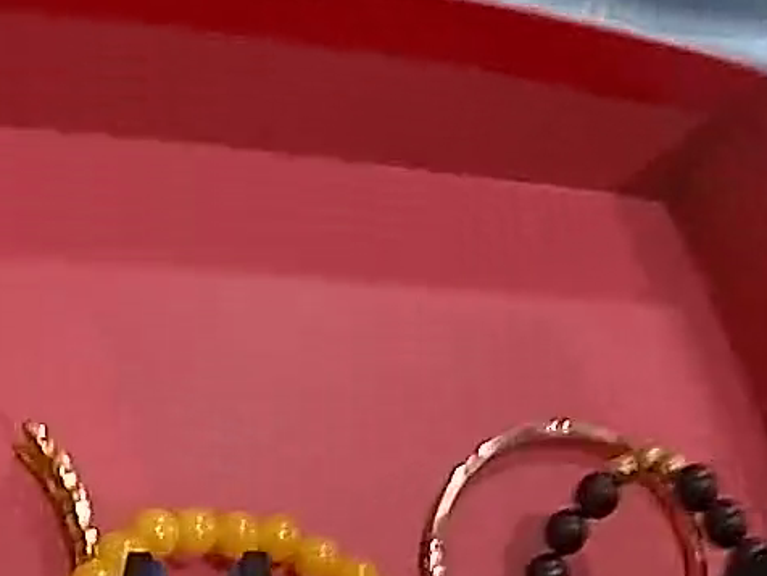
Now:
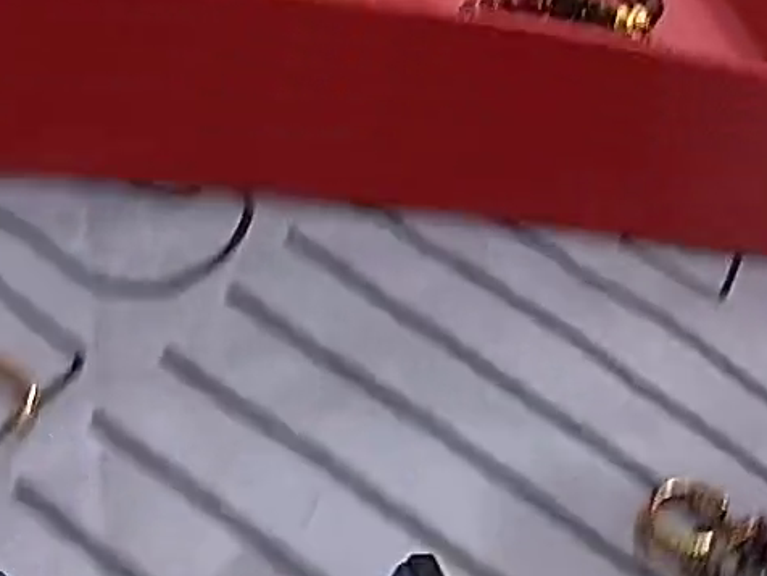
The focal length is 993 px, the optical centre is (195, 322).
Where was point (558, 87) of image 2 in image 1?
out of view
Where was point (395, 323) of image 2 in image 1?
out of view
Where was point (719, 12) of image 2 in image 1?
out of view
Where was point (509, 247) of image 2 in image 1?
out of view
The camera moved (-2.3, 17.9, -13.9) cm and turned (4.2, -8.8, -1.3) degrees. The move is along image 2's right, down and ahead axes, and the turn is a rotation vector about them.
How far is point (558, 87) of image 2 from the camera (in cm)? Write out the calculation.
In image 1: out of view, so can't triangulate
Depth ≈ 17.2 cm
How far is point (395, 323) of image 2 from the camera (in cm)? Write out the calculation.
In image 1: out of view, so can't triangulate
Depth ≈ 18.2 cm
